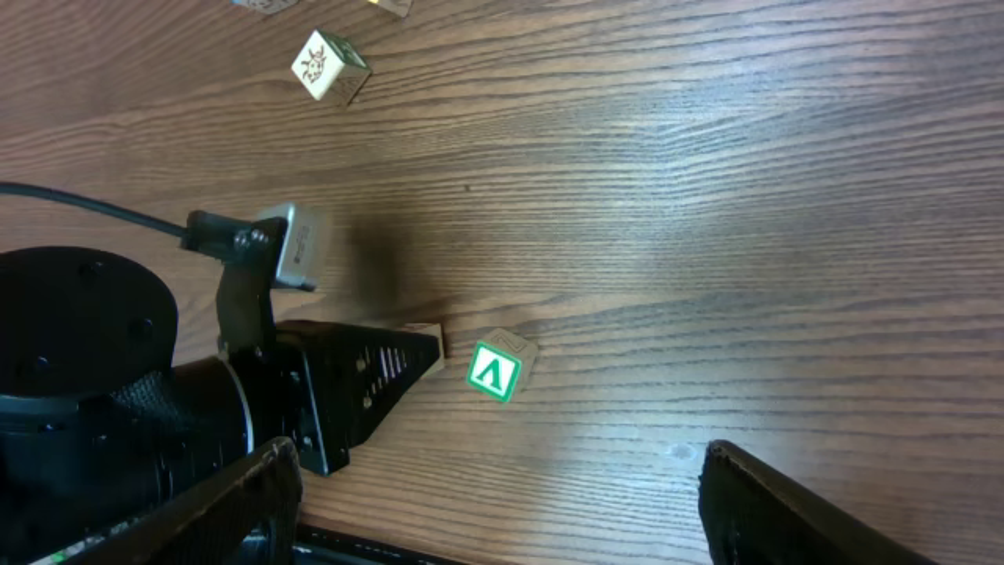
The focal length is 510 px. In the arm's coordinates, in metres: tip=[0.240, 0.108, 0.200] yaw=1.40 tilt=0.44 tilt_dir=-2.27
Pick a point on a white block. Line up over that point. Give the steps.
White block: pixel (333, 71)
Going straight down, the gripper lands at: (641, 270)
Gap right in the image ≈ -0.185 m
Gap up in the image ≈ 0.112 m
Image right, in the arm's axes = (cos(yaw), sin(yaw)) = (cos(1.40), sin(1.40)) = (0.170, 0.985)
Image up, in the arm's axes = (-sin(yaw), cos(yaw)) = (-0.985, 0.170)
Move = gap right * image right + gap up * image up = -0.185 * (0.170, 0.985) + 0.112 * (-0.985, 0.170) = (-0.142, -0.163) m
Goal = tip + move = (0.240, 0.108) + (-0.142, -0.163) = (0.098, -0.055) m
Length of the move = sqrt((-0.142)^2 + (-0.163)^2) = 0.216 m
Lined up to begin with (within 0.02 m)? 0.216 >= 0.02, so no
